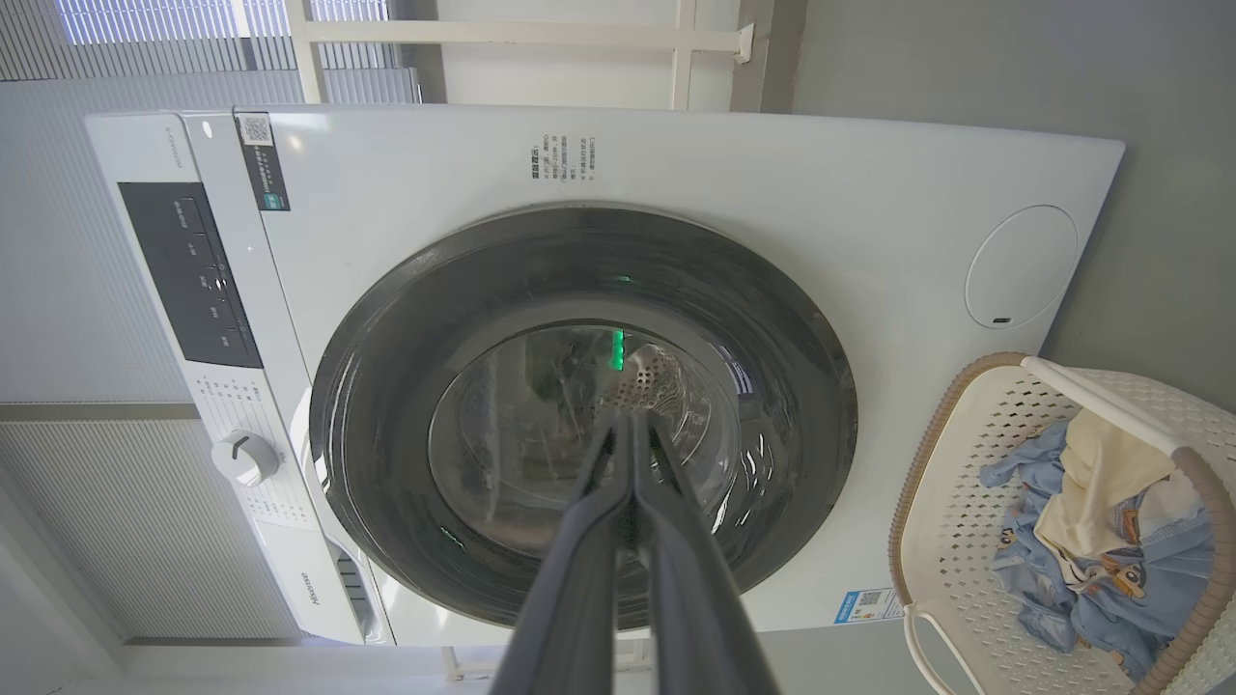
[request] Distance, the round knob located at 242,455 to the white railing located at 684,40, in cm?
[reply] 101.2 cm
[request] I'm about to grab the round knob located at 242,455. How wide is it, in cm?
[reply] 5.0 cm
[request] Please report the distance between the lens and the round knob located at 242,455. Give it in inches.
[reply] 16.4 in
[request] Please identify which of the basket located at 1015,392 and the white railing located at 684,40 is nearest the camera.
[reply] the basket
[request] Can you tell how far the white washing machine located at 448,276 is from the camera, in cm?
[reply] 32.2 cm
